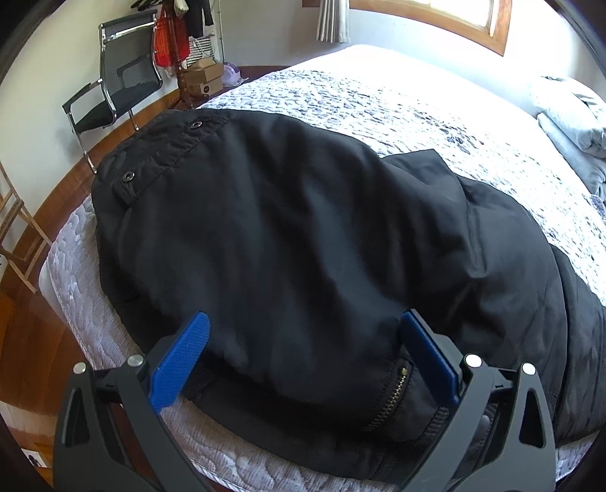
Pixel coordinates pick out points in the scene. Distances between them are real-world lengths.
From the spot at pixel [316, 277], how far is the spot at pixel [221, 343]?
around 6.3 cm
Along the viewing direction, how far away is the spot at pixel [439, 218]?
around 12.7 cm
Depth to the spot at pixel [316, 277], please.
around 12.6 cm
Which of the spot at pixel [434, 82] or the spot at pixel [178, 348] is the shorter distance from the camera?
the spot at pixel [178, 348]
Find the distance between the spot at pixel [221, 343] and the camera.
around 11.0 cm
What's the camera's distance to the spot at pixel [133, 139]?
around 20.7 cm
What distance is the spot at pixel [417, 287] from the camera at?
around 12.1 cm
